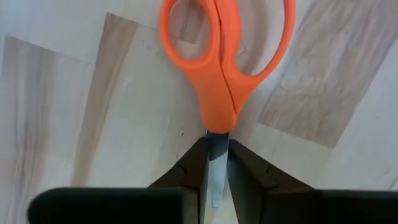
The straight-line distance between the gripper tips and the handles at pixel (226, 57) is 0.05 meters.
